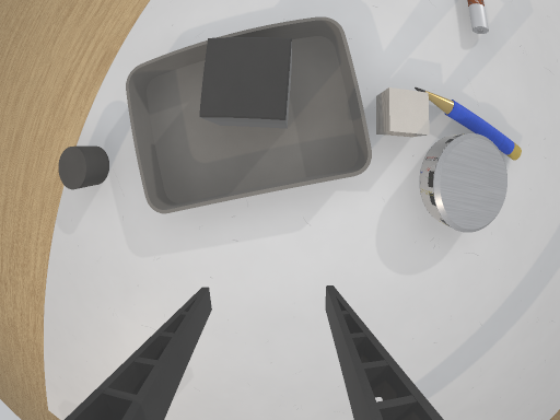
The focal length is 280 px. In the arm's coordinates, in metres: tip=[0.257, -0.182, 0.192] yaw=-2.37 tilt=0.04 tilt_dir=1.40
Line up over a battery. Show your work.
Battery: at (478, 16)
Where the gripper would land: (277, 242)
Offset right in the image ≈ 0.202 m
Offset up in the image ≈ 0.221 m
Image right, in the arm's axes = (cos(yaw), sin(yaw)) = (cos(-2.37), sin(-2.37)) = (-0.717, -0.697)
Image up, in the arm's axes = (-sin(yaw), cos(yaw)) = (0.697, -0.717)
Move = offset right × image right + offset up × image up = 0.202 × (-0.717, -0.697) + 0.221 × (0.697, -0.717) = (0.009, -0.299) m
Goal = tip + move = (0.257, -0.182) + (0.009, -0.299) = (0.266, -0.481) m
Distance to move = √(0.009² + (-0.299)²) = 0.299 m
Already lined up (within 0.02 m)? 0.299 ≥ 0.02, so no
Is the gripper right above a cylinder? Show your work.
Cylinder: at (83, 166)
Where the gripper would land: (277, 242)
Offset right in the image ≈ -0.167 m
Offset up in the image ≈ 0.078 m
Image right, in the arm's axes = (cos(yaw), sin(yaw)) = (cos(-2.37), sin(-2.37)) = (-0.717, -0.697)
Image up, in the arm's axes = (-sin(yaw), cos(yaw)) = (0.697, -0.717)
Move = offset right × image right + offset up × image up = -0.167 × (-0.717, -0.697) + 0.078 × (0.697, -0.717) = (0.174, 0.060) m
Goal = tip + move = (0.257, -0.182) + (0.174, 0.060) = (0.431, -0.122) m
Distance to move = √(0.174² + 0.060²) = 0.184 m
Lined up (within 0.02 m)? 0.184 ≥ 0.02, so no
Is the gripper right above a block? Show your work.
Block: at (247, 81)
Where the gripper would land: (277, 242)
Offset right in the image ≈ -0.013 m
Offset up in the image ≈ 0.123 m
Image right, in the arm's axes = (cos(yaw), sin(yaw)) = (cos(-2.37), sin(-2.37)) = (-0.717, -0.697)
Image up, in the arm's axes = (-sin(yaw), cos(yaw)) = (0.697, -0.717)
Move = offset right × image right + offset up × image up = -0.013 × (-0.717, -0.697) + 0.123 × (0.697, -0.717) = (0.095, -0.079) m
Goal = tip + move = (0.257, -0.182) + (0.095, -0.079) = (0.352, -0.261) m
Distance to move = √(0.095² + (-0.079)²) = 0.124 m
Lined up (within 0.02 m)? 0.124 ≥ 0.02, so no
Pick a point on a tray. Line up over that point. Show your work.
Tray: at (241, 152)
Where the gripper would land: (277, 242)
Offset right in the image ≈ -0.028 m
Offset up in the image ≈ 0.079 m
Image right, in the arm's axes = (cos(yaw), sin(yaw)) = (cos(-2.37), sin(-2.37)) = (-0.717, -0.697)
Image up, in the arm's axes = (-sin(yaw), cos(yaw)) = (0.697, -0.717)
Move = offset right × image right + offset up × image up = -0.028 × (-0.717, -0.697) + 0.079 × (0.697, -0.717) = (0.075, -0.037) m
Goal = tip + move = (0.257, -0.182) + (0.075, -0.037) = (0.332, -0.219) m
Distance to move = √(0.075² + (-0.037)²) = 0.084 m
Already lined up (within 0.02 m)? 0.084 ≥ 0.02, so no
